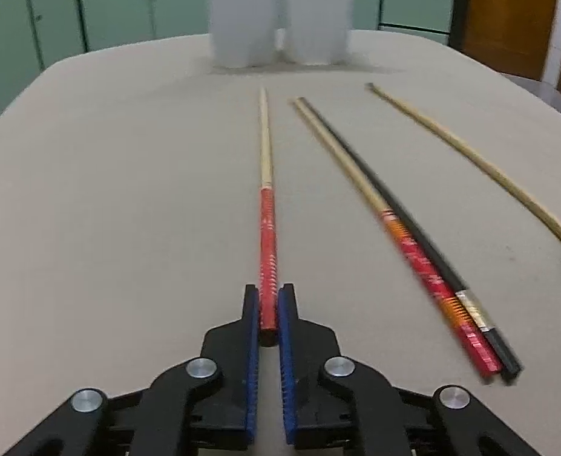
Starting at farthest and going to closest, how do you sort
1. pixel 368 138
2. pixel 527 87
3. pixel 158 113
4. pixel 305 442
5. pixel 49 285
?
pixel 527 87 > pixel 158 113 > pixel 368 138 > pixel 49 285 > pixel 305 442

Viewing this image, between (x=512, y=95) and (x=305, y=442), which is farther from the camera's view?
(x=512, y=95)

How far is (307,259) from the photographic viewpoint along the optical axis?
155mm

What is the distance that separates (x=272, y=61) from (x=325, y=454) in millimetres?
350

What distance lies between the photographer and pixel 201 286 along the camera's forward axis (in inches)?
5.60

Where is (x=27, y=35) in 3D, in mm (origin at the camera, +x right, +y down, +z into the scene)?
(-1207, -897, 1286)

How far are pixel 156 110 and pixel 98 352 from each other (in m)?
0.203

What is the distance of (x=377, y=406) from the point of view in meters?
0.066

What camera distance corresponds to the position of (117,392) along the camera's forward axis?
106 mm

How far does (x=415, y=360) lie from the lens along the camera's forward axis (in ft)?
0.387

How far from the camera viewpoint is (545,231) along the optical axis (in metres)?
0.167

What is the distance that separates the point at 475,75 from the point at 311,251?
1.145 ft

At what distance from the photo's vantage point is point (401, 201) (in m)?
0.185

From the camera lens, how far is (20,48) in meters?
1.269

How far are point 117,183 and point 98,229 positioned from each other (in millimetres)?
39

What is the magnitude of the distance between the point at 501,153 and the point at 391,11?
1.711m

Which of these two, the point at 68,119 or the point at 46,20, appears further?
the point at 46,20

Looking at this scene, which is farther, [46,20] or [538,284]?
[46,20]

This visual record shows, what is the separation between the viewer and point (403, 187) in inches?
7.62

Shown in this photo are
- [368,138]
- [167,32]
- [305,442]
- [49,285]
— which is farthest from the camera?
[167,32]

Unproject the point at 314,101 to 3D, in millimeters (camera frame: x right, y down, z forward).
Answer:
(28, -99, 278)

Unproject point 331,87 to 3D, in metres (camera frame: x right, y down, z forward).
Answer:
(0.045, -0.120, 0.302)

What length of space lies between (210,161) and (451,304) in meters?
0.150
